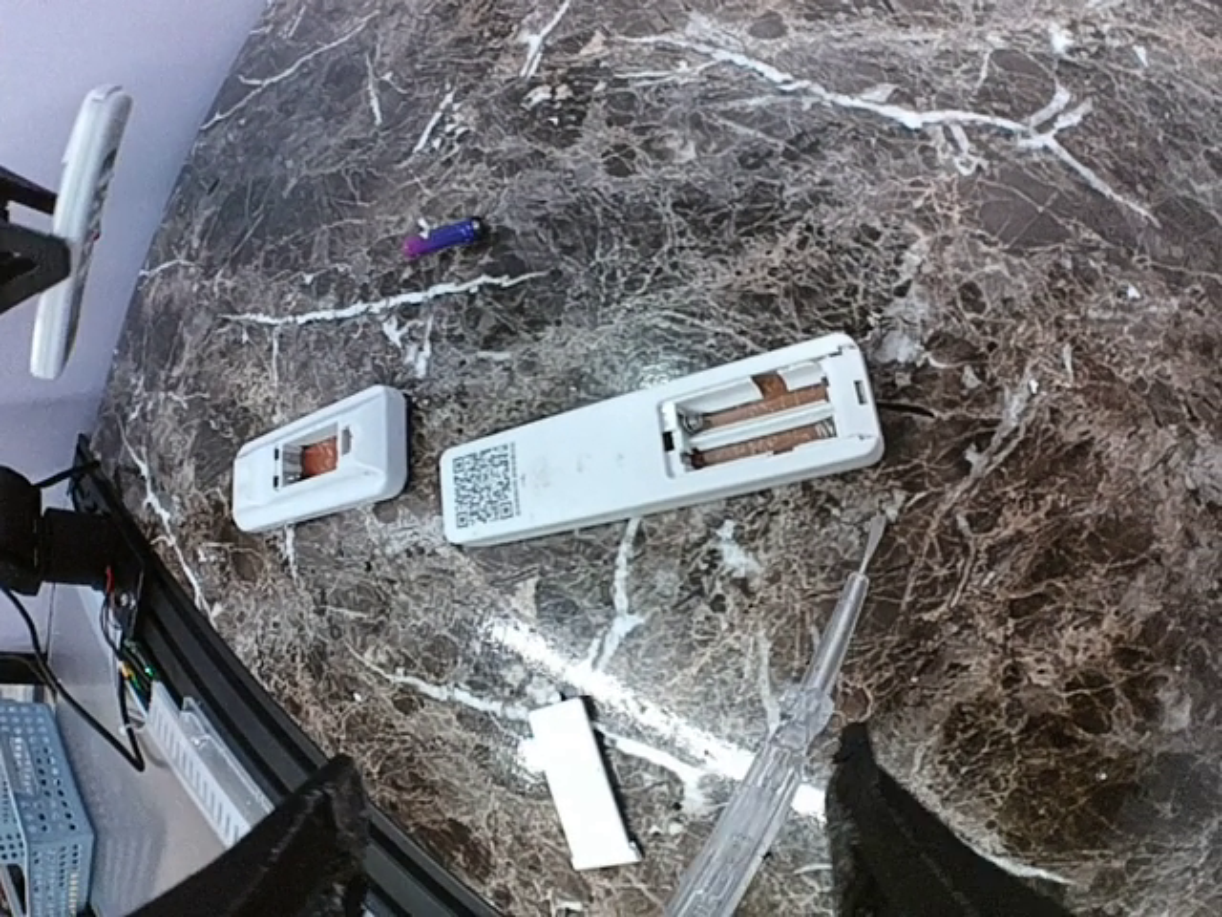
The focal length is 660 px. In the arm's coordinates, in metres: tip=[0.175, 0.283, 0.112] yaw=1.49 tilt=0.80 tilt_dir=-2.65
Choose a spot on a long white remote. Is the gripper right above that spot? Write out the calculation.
Long white remote: pixel (611, 457)
Spot straight below the gripper: (767, 695)
Error right in the image ≈ -0.040 m
Error up in the image ≈ 0.073 m
Image right, in the arm's axes = (cos(yaw), sin(yaw)) = (cos(1.49), sin(1.49)) = (0.081, 0.997)
Image up, in the arm's axes = (-sin(yaw), cos(yaw)) = (-0.997, 0.081)
Move = error right × image right + error up × image up = -0.040 × (0.081, 0.997) + 0.073 × (-0.997, 0.081) = (-0.076, -0.034) m
Goal = tip + move = (0.175, 0.283) + (-0.076, -0.034) = (0.099, 0.249) m
Length of the move = √((-0.076)² + (-0.034)²) = 0.083 m
Lined up (within 0.02 m)? 0.083 ≥ 0.02, so no
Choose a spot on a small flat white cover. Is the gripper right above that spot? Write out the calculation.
Small flat white cover: pixel (583, 782)
Spot straight below the gripper: (767, 695)
Error right in the image ≈ -0.062 m
Error up in the image ≈ -0.034 m
Image right, in the arm's axes = (cos(yaw), sin(yaw)) = (cos(1.49), sin(1.49)) = (0.081, 0.997)
Image up, in the arm's axes = (-sin(yaw), cos(yaw)) = (-0.997, 0.081)
Move = error right × image right + error up × image up = -0.062 × (0.081, 0.997) + (-0.034) × (-0.997, 0.081) = (0.029, -0.065) m
Goal = tip + move = (0.175, 0.283) + (0.029, -0.065) = (0.204, 0.218) m
Length of the move = √(0.029² + (-0.065)²) = 0.071 m
Lined up (within 0.02 m)? 0.071 ≥ 0.02, so no
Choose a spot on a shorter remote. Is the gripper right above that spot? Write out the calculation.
Shorter remote: pixel (361, 442)
Spot straight below the gripper: (767, 695)
Error right in the image ≈ -0.159 m
Error up in the image ≈ 0.092 m
Image right, in the arm's axes = (cos(yaw), sin(yaw)) = (cos(1.49), sin(1.49)) = (0.081, 0.997)
Image up, in the arm's axes = (-sin(yaw), cos(yaw)) = (-0.997, 0.081)
Move = error right × image right + error up × image up = -0.159 × (0.081, 0.997) + 0.092 × (-0.997, 0.081) = (-0.105, -0.151) m
Goal = tip + move = (0.175, 0.283) + (-0.105, -0.151) = (0.070, 0.132) m
Length of the move = √((-0.105)² + (-0.151)²) = 0.184 m
Lined up (within 0.02 m)? 0.184 ≥ 0.02, so no
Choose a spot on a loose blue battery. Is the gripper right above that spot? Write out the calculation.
Loose blue battery: pixel (443, 237)
Spot straight below the gripper: (767, 695)
Error right in the image ≈ -0.129 m
Error up in the image ≈ 0.183 m
Image right, in the arm's axes = (cos(yaw), sin(yaw)) = (cos(1.49), sin(1.49)) = (0.081, 0.997)
Image up, in the arm's axes = (-sin(yaw), cos(yaw)) = (-0.997, 0.081)
Move = error right × image right + error up × image up = -0.129 × (0.081, 0.997) + 0.183 × (-0.997, 0.081) = (-0.193, -0.114) m
Goal = tip + move = (0.175, 0.283) + (-0.193, -0.114) = (-0.018, 0.169) m
Length of the move = √((-0.193)² + (-0.114)²) = 0.224 m
Lined up (within 0.02 m)? 0.224 ≥ 0.02, so no
